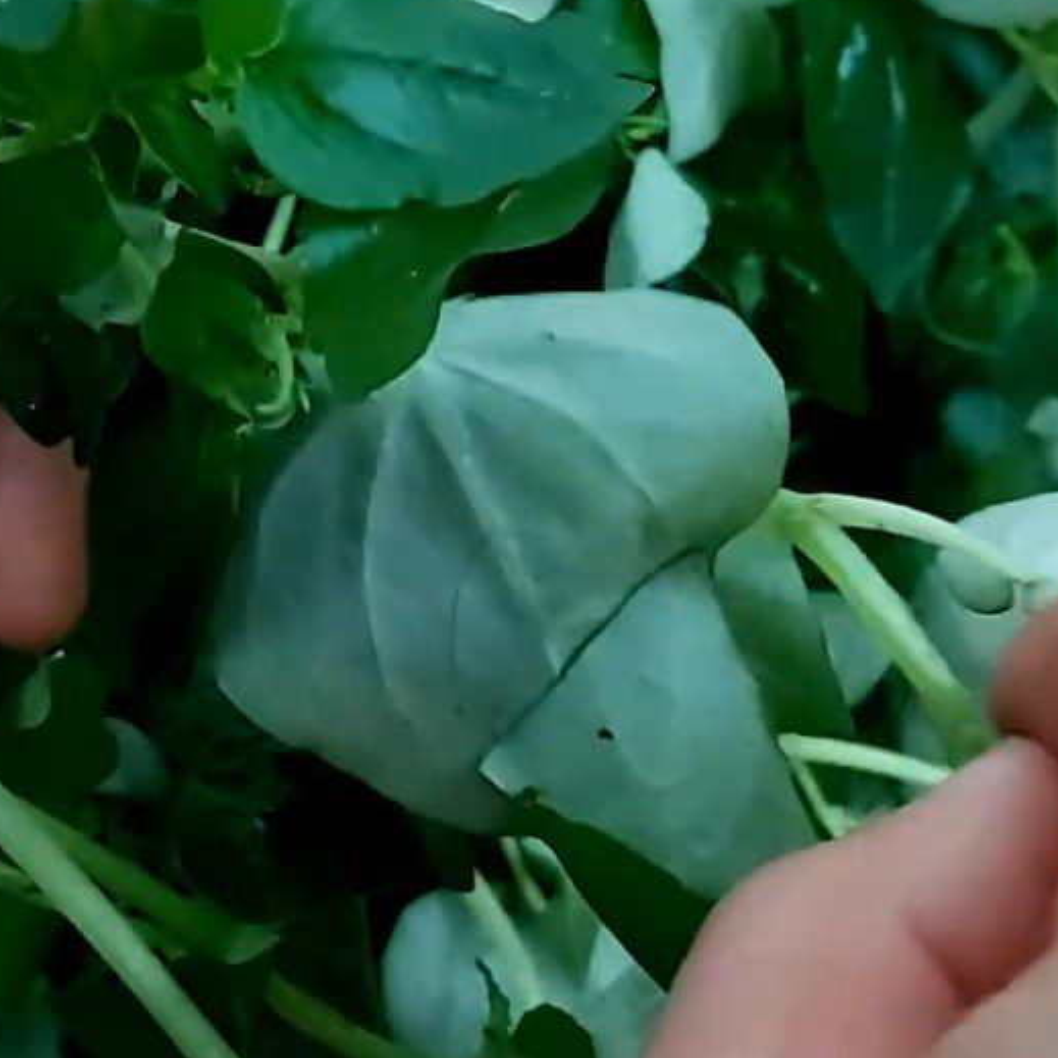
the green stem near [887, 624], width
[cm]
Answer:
0.4 cm
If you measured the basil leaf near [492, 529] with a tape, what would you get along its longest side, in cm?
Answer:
5.1 cm
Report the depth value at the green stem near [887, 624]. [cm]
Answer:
28.7 cm
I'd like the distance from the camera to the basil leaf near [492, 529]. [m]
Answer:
0.273 m
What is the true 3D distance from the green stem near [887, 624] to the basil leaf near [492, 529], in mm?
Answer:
37 mm
